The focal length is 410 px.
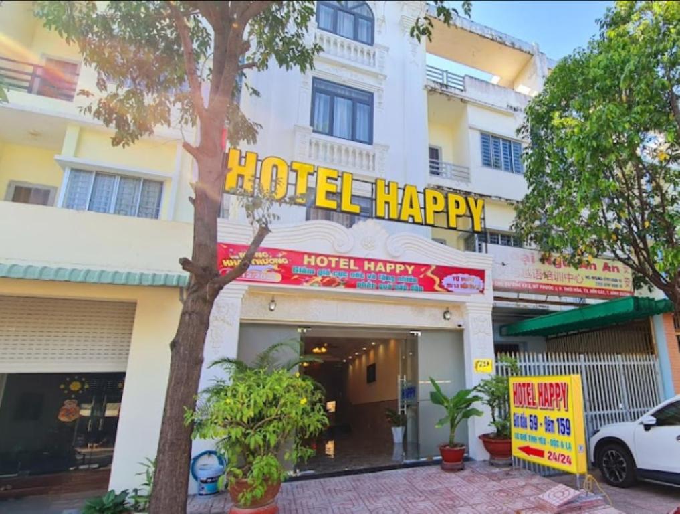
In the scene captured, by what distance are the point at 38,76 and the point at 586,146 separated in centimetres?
1139

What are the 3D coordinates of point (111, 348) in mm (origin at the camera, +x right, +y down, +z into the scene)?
(-3922, 1570, 7035)

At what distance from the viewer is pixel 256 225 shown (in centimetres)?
767

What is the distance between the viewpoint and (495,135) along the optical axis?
12.8 m

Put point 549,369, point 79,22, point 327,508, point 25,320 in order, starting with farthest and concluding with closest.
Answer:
point 549,369 > point 25,320 > point 327,508 > point 79,22

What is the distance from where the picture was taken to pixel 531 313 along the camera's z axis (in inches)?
443

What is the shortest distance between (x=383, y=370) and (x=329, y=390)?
19.7 ft

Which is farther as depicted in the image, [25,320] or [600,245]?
[600,245]

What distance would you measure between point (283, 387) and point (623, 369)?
27.3ft

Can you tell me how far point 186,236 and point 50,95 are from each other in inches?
215

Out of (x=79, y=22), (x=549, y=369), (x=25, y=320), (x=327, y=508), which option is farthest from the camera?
(x=549, y=369)

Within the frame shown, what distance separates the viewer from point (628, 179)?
849 centimetres

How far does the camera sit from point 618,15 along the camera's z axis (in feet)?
26.0

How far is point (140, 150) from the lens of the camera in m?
9.08

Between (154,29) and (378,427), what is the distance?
10644 mm

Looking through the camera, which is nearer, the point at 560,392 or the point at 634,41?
the point at 560,392

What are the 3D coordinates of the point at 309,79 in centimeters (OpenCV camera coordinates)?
(-79, -465, 1071)

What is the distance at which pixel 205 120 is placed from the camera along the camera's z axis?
4293 mm

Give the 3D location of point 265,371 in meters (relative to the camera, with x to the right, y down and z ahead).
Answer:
(-0.96, 1.47, 5.24)

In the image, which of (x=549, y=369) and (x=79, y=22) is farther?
(x=549, y=369)

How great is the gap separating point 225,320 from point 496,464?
5.41 m

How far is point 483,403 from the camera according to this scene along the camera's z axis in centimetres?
793

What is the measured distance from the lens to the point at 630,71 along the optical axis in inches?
263
